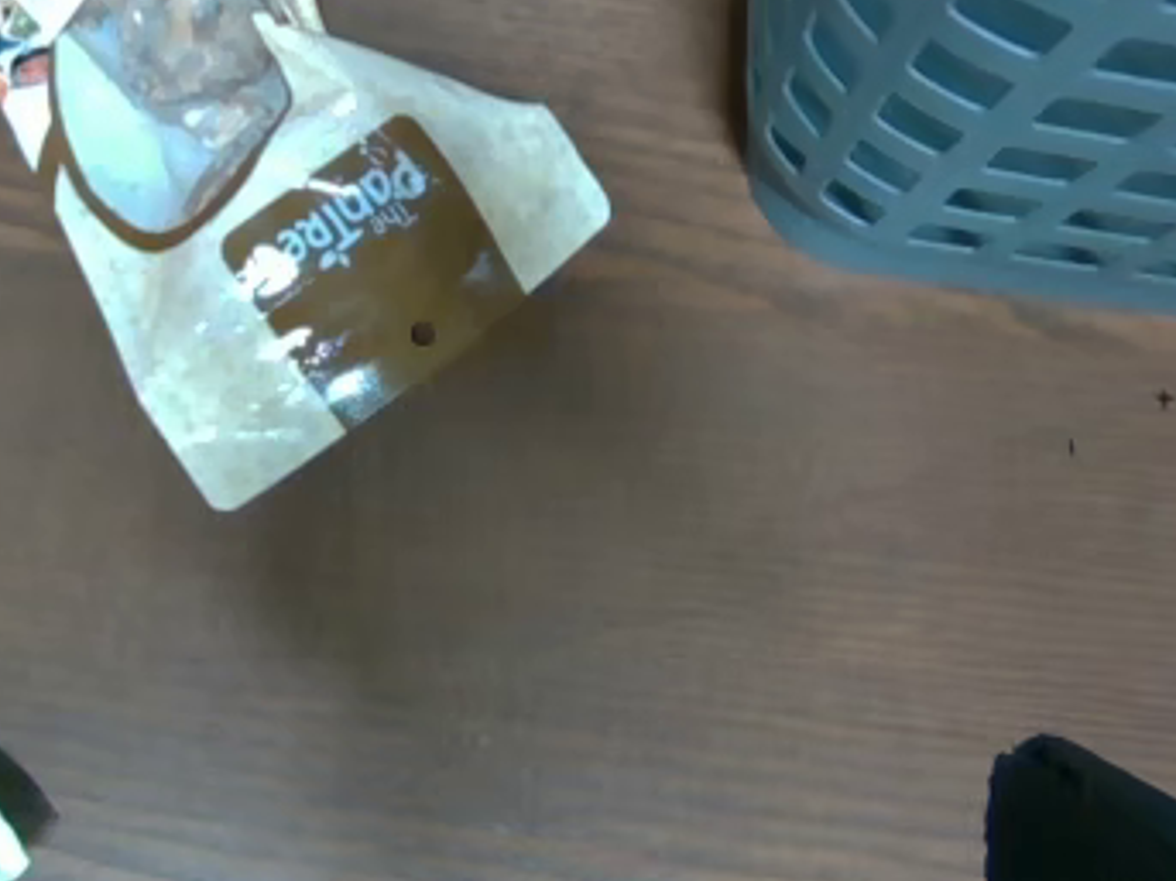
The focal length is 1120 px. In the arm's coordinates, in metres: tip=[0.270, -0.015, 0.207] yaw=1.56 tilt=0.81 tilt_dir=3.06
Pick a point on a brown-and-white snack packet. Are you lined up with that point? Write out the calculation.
Brown-and-white snack packet: at (320, 207)
Where the gripper would land if it went straight down: (375, 803)
Offset right in the picture ≈ -0.021 m
Offset up in the picture ≈ 0.159 m
Picture right, in the arm's axes = (cos(yaw), sin(yaw)) = (cos(1.56), sin(1.56)) = (0.011, 1.000)
Picture up, in the arm's axes = (-sin(yaw), cos(yaw)) = (-1.000, 0.011)
Move = offset right · picture right + offset up · picture up = -0.021 · (0.011, 1.000) + 0.159 · (-1.000, 0.011) = (-0.159, -0.019) m
Target = tip + move = (0.270, -0.015) + (-0.159, -0.019) = (0.111, -0.034) m
Distance to move = √((-0.159)² + (-0.019)²) = 0.160 m
Lined up (within 0.02 m)? 0.160 ≥ 0.02, so no
